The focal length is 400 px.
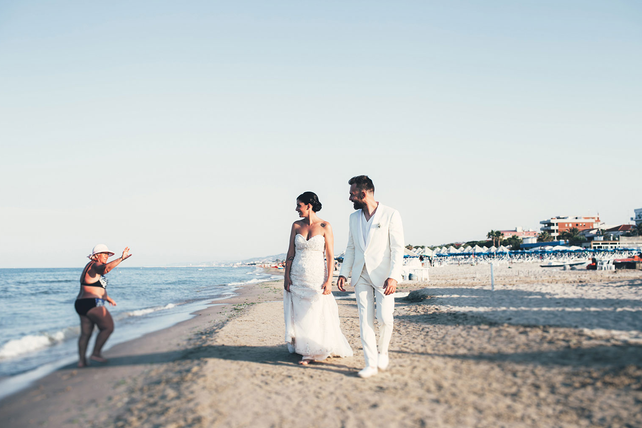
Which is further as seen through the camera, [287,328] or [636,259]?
[636,259]

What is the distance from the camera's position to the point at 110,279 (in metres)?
41.7

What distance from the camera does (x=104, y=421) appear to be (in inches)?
118

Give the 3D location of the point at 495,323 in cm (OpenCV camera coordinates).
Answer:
(301, 190, 699)

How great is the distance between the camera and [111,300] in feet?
11.4

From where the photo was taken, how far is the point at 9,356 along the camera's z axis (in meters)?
4.03

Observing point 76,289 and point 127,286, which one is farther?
point 127,286

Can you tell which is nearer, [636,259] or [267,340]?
[267,340]

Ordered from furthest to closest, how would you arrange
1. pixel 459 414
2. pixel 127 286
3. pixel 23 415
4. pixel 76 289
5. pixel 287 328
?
pixel 127 286, pixel 287 328, pixel 76 289, pixel 459 414, pixel 23 415

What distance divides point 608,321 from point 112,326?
6.83m

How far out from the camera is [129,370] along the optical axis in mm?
3339

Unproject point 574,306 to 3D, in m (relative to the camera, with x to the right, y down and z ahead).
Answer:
(4.95, 1.82, 7.94)

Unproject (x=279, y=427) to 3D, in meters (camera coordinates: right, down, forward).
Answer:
(-0.33, 1.70, 3.21)

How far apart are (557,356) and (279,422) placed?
3441mm

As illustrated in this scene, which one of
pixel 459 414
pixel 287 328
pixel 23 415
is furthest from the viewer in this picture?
pixel 287 328

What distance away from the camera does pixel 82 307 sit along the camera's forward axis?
10.8 ft

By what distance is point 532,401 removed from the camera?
3.62m

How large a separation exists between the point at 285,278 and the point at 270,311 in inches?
306

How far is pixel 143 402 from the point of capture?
3491mm

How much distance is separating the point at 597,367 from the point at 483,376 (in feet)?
3.66

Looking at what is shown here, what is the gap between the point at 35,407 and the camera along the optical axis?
277 cm

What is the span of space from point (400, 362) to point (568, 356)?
6.32 ft

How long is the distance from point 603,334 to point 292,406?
4.37 m
